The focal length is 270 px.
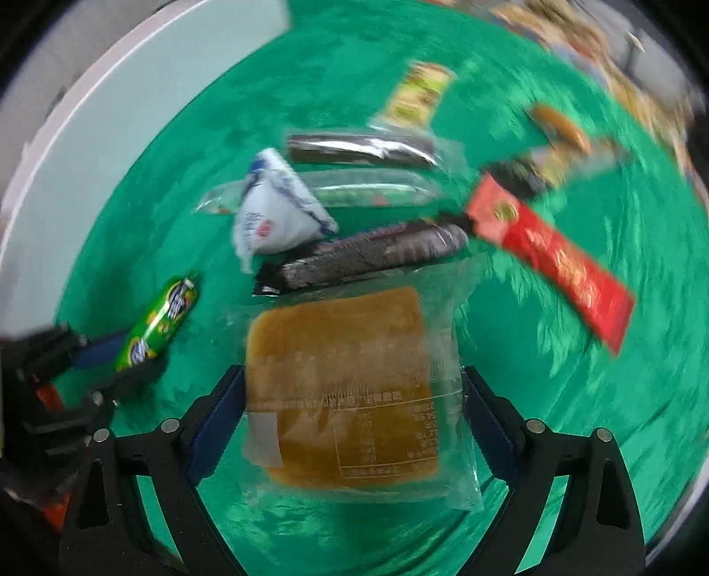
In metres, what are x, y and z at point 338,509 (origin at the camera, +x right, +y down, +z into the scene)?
(-0.007, 0.119, 0.117)

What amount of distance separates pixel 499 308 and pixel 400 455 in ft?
0.31

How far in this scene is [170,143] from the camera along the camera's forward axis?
187 millimetres

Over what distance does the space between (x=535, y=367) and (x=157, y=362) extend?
231mm

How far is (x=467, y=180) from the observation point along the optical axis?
0.15 m

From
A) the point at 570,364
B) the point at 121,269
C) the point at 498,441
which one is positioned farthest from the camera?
the point at 121,269

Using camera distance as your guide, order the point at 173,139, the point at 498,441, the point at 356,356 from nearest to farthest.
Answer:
the point at 498,441
the point at 356,356
the point at 173,139

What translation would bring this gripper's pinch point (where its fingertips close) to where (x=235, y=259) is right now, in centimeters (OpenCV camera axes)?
(-7.0, -5.6, 2.3)

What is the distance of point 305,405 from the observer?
9.1 cm

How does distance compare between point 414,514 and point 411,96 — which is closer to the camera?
point 414,514

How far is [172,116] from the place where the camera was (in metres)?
0.19

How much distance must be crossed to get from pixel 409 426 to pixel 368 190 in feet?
0.38

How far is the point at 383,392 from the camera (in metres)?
0.09

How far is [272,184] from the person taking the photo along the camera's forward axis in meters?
0.12

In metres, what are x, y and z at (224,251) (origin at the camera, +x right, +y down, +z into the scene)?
(-0.078, -0.026, 0.155)

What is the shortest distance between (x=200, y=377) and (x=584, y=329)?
0.24 meters

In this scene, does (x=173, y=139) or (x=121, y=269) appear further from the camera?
(x=173, y=139)

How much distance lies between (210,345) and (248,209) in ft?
0.27

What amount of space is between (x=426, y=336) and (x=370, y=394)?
0.03 metres

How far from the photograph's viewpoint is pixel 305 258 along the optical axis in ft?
0.42

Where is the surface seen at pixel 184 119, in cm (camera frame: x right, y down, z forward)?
(-16.5, -17.3, 19.3)

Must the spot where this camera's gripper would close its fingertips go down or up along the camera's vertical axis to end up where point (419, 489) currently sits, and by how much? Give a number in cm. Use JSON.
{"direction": "down", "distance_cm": 4.1}

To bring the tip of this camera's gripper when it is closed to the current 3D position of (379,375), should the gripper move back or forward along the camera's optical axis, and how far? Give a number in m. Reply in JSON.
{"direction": "back", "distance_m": 0.040}

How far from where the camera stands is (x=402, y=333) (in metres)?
0.09

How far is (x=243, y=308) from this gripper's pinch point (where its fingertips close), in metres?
0.07

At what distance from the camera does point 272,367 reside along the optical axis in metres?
0.10

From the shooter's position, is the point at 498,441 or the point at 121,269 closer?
the point at 498,441
